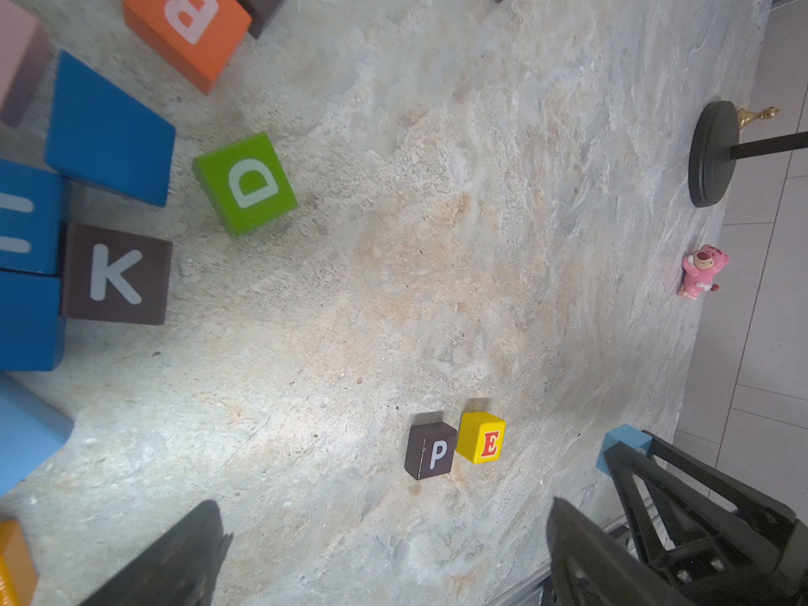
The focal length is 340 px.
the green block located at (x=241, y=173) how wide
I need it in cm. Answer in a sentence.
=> The width across the green block located at (x=241, y=173) works out to 3.0 centimetres.
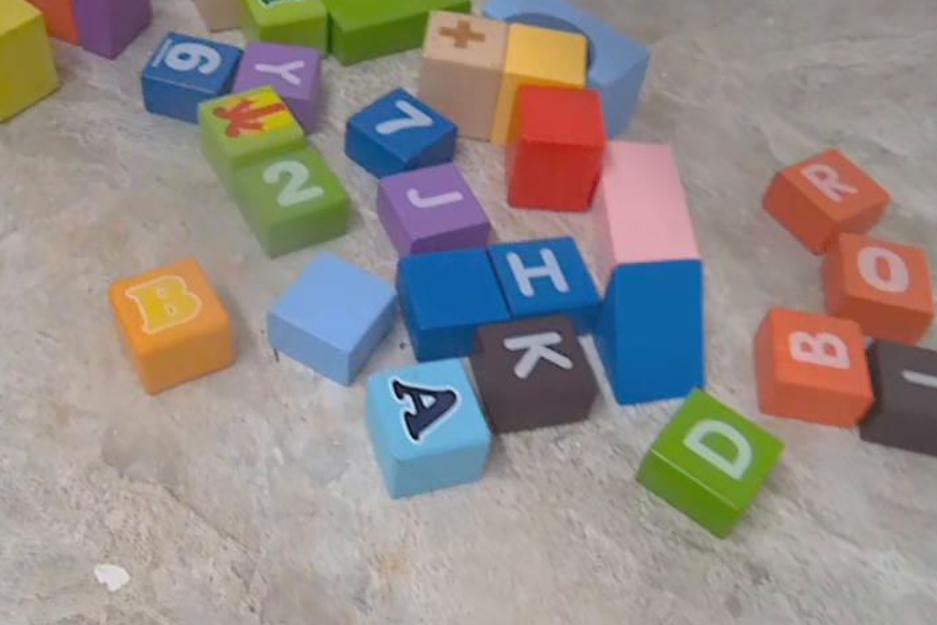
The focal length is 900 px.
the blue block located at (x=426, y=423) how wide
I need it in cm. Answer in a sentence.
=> The width across the blue block located at (x=426, y=423) works out to 3.2 centimetres.
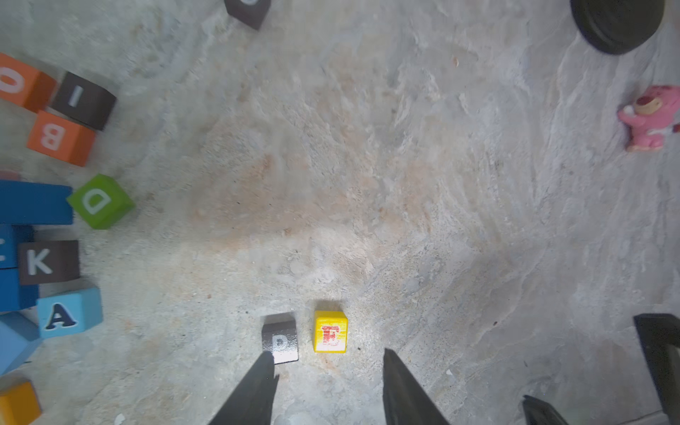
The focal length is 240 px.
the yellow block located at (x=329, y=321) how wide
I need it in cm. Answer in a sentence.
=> The width across the yellow block located at (x=329, y=321) works out to 2.8 centimetres.
